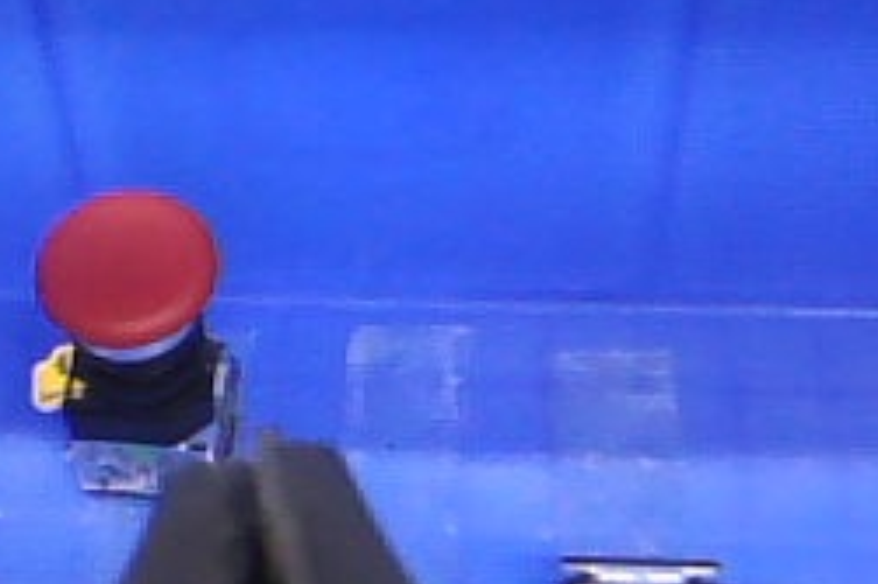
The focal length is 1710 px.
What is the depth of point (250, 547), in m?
0.099
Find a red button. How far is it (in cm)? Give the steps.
Pixel: (131, 260)
Edges: (41, 284), (214, 255)
Span in pixels = sqrt((214 - 41)^2 + (284 - 255)^2) = 175 px
Real span: about 3.4 cm
Distance = focal length * real span / span in pixels = 1710 * 3.4 / 175 = 33.2 cm
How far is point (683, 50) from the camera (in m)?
0.344
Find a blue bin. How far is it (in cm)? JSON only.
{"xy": [799, 162], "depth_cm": 36.4}
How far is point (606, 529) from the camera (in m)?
0.369
